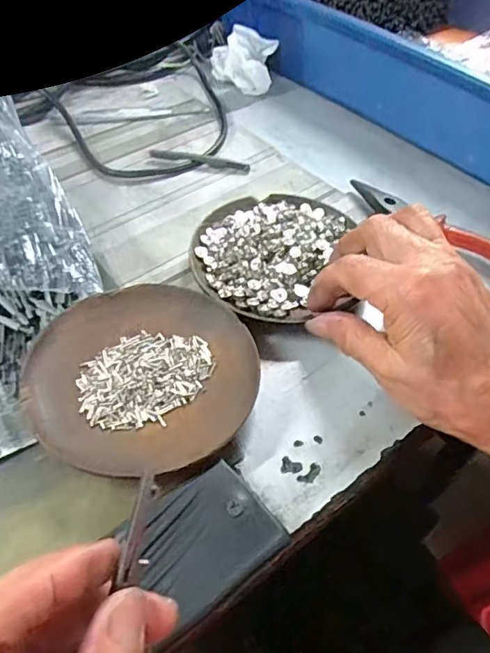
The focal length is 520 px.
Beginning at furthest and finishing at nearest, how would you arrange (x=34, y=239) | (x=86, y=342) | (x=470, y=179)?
1. (x=470, y=179)
2. (x=34, y=239)
3. (x=86, y=342)

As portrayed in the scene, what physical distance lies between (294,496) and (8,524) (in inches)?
5.00

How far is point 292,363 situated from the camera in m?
0.290

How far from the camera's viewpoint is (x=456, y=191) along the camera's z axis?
0.410 metres

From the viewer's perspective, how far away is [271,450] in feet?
0.833

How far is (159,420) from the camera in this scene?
252 millimetres

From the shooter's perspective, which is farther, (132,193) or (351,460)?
(132,193)

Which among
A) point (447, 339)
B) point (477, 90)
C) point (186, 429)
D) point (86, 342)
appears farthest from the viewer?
point (477, 90)

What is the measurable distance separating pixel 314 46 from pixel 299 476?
390 mm

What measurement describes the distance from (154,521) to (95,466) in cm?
3.6

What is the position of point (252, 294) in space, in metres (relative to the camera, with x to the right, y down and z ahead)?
(0.004, -0.018, 0.300)

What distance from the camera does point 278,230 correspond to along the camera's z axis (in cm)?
33.0

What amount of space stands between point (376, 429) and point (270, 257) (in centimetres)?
11.9

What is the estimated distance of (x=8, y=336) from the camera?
11.10 inches

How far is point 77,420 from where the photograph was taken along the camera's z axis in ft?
0.806

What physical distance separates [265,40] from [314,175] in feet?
0.602

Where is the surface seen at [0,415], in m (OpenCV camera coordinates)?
(-0.122, 0.045, 0.257)

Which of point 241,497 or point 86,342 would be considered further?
point 86,342

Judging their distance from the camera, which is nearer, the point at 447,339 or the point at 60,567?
the point at 60,567

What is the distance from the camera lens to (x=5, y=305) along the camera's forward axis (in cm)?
28.9

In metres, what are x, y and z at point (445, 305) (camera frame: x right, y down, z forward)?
(0.087, -0.009, 0.223)

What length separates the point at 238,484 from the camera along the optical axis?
0.230 meters

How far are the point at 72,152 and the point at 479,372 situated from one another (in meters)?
0.348
